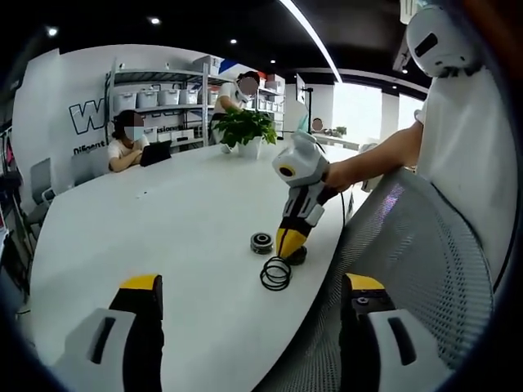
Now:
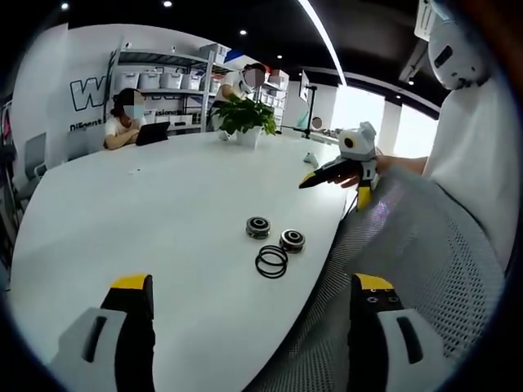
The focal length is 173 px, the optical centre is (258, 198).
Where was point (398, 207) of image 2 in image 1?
[395, 211]
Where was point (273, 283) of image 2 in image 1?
[277, 295]
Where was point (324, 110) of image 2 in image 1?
[323, 110]
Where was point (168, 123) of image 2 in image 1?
[170, 141]
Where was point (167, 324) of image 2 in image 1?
[183, 337]
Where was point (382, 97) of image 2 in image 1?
[379, 89]
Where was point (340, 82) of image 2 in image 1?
[335, 80]
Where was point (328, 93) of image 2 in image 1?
[326, 92]
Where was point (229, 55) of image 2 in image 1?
[223, 66]
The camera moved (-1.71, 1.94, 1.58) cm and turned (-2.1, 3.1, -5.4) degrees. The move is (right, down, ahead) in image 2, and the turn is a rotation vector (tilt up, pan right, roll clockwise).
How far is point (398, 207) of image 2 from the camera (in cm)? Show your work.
In image 1: (395, 211)
Lens distortion: too large to triangulate
Depth by eye ≈ 20.8 cm
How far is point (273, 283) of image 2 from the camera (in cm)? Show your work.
In image 1: (277, 295)
Lens distortion: too large to triangulate
Depth by eye ≈ 21.1 cm
